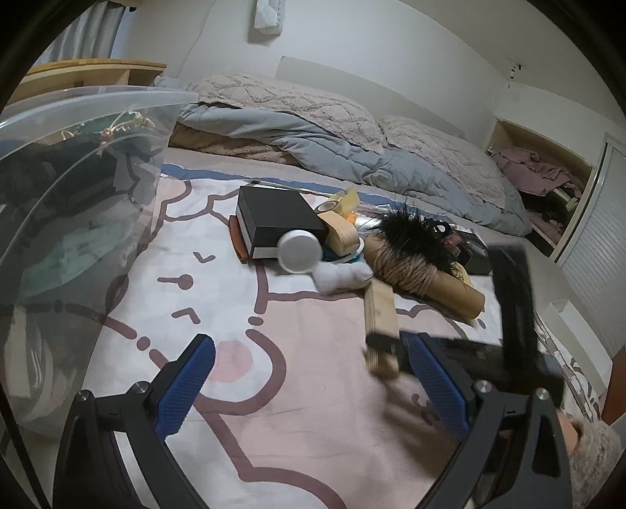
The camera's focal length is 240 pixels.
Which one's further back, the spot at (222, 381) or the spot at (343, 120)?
spot at (343, 120)
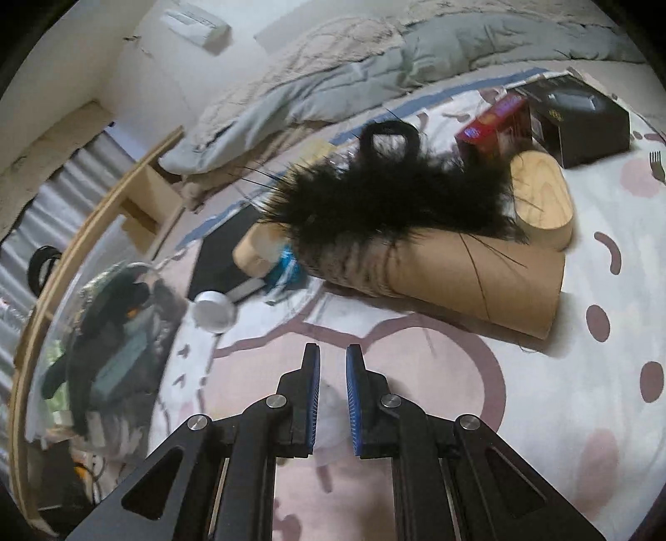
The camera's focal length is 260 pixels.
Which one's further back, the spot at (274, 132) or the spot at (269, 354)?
spot at (274, 132)
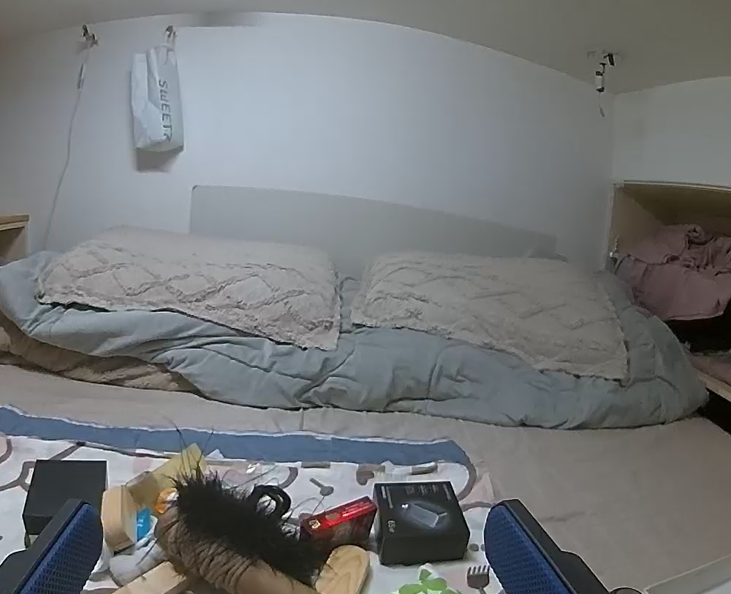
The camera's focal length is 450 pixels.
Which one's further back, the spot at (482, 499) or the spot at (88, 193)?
spot at (88, 193)
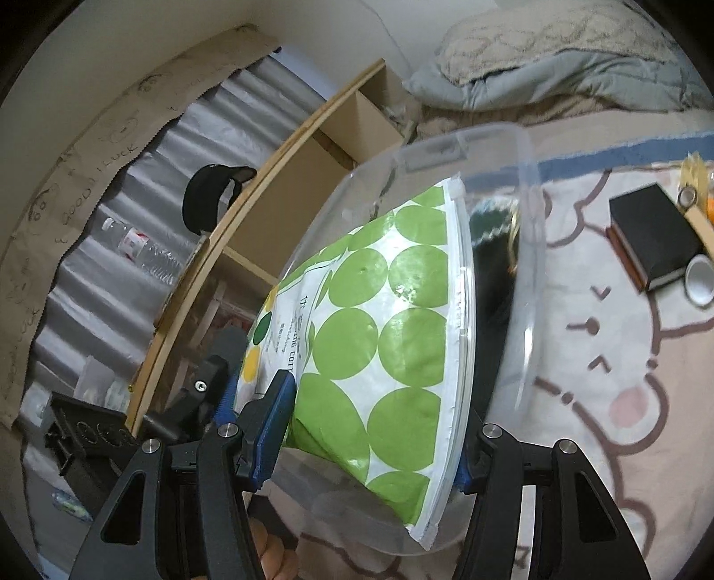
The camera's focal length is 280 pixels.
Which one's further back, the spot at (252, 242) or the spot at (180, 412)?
spot at (252, 242)
